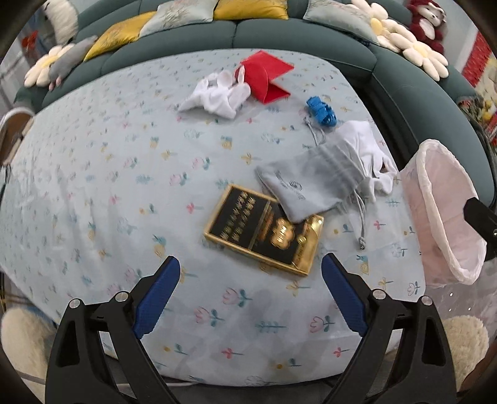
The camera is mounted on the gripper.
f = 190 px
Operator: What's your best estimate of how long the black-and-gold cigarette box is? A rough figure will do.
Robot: About 93 millimetres
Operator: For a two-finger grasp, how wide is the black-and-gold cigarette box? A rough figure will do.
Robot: About 54 millimetres
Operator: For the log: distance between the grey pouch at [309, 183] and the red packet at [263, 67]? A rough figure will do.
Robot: About 182 millimetres
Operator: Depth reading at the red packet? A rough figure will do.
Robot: About 227 millimetres
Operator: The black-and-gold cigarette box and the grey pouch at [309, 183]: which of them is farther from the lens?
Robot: The grey pouch
